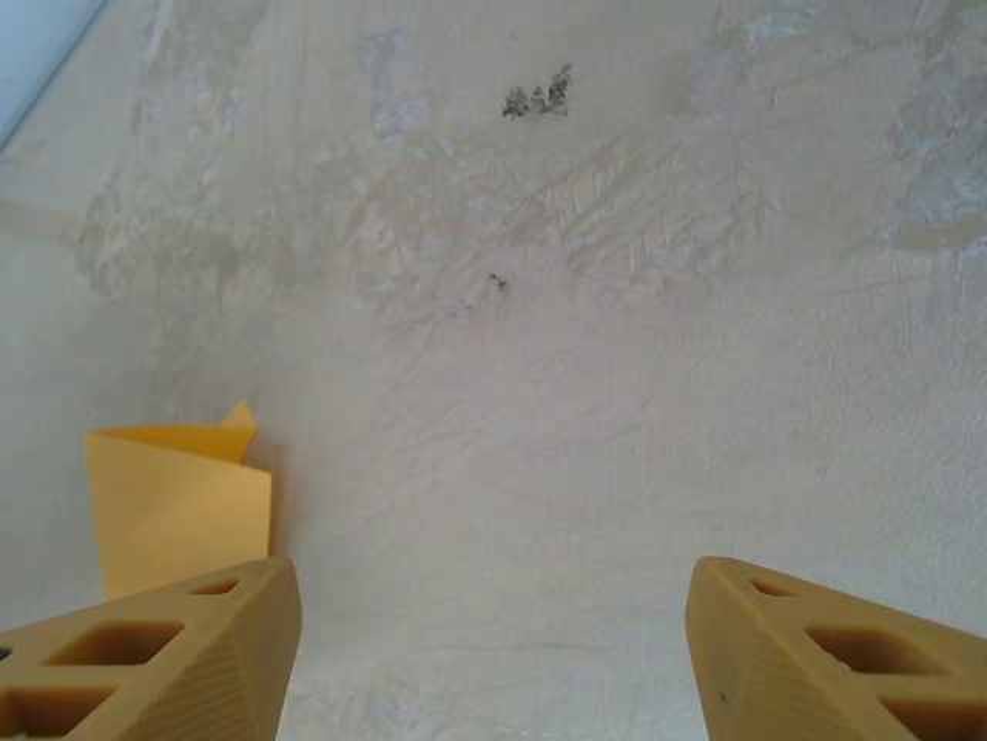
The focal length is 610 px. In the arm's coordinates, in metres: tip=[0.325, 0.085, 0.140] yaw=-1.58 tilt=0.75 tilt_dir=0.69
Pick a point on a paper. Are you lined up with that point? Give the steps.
Paper: at (179, 508)
Going straight down, the gripper lands at: (693, 496)
Gap right in the image: about -0.233 m
Gap up in the image: about -0.019 m
Image right, in the arm's axes = (cos(yaw), sin(yaw)) = (cos(-1.58), sin(-1.58)) = (-0.009, -1.000)
Image up, in the arm's axes = (-sin(yaw), cos(yaw)) = (1.000, -0.009)
Move = gap right * image right + gap up * image up = -0.233 * (-0.009, -1.000) + (-0.019) * (1.000, -0.009) = (-0.017, 0.233) m
Goal = tip + move = (0.325, 0.085) + (-0.017, 0.233) = (0.308, 0.318) m
Distance to move = sqrt((-0.017)^2 + 0.233^2) = 0.234 m
Lined up (within 0.02 m)? 0.234 >= 0.02, so no
